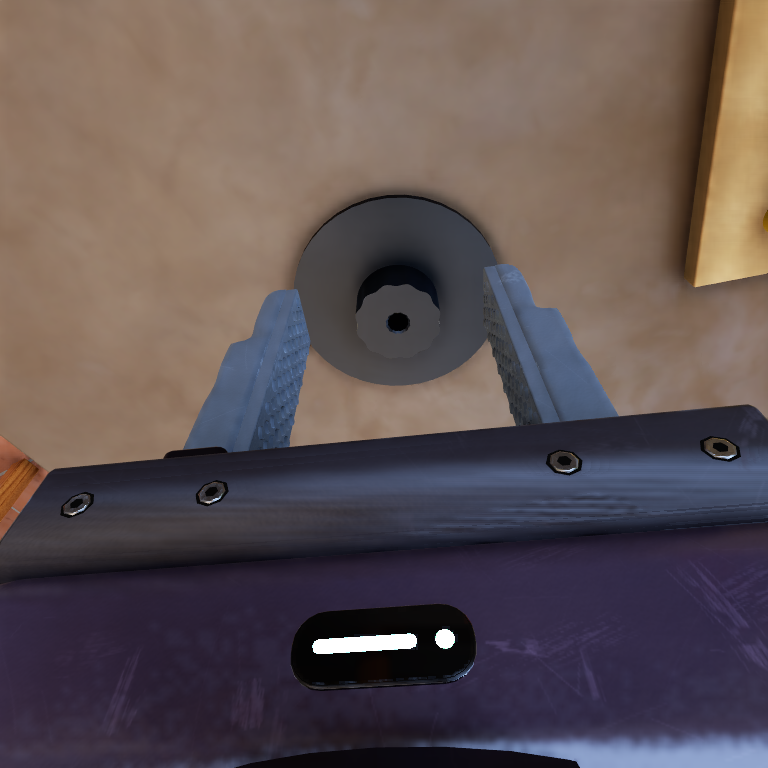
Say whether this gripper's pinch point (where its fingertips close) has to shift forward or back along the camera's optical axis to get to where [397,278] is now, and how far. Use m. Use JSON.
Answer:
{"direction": "forward", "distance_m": 0.045}

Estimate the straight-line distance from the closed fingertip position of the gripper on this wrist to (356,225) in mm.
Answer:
61

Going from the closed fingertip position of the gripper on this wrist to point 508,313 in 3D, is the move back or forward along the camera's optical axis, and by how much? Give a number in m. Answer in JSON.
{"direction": "back", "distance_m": 0.032}

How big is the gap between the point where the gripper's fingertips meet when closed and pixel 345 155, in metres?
0.072

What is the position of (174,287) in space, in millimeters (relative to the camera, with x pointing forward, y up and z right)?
(227, 43, -93)

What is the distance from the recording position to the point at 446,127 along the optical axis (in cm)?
18.8

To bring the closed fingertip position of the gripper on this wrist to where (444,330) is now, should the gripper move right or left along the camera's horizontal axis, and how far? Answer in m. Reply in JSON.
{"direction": "right", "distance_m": 0.025}

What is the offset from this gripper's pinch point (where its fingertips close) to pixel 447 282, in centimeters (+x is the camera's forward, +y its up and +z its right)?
(5.9, 1.9, 2.5)

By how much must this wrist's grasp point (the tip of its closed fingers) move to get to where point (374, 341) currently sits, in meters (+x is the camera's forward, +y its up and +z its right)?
(0.056, -0.007, -0.007)

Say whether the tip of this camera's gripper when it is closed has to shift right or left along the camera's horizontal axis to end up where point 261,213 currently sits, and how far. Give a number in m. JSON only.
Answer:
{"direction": "left", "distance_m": 0.053}

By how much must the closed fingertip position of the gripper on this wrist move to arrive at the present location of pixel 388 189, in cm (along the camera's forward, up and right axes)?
(4.0, 5.2, -0.1)

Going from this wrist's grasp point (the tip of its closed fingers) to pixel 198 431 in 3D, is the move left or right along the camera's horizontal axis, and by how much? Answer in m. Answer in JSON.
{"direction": "left", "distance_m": 0.041}

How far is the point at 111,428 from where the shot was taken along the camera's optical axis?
0.277m

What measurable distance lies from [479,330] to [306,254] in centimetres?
8.5

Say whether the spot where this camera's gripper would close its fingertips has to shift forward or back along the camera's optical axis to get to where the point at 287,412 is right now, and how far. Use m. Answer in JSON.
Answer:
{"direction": "back", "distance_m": 0.031}

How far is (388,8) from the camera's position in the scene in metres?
0.167

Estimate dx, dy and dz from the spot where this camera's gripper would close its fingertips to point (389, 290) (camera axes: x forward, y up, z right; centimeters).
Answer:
(4.2, 1.3, -0.1)

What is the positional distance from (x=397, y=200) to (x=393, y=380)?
0.088 m

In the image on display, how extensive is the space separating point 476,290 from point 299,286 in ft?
0.254

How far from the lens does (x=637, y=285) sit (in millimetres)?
226
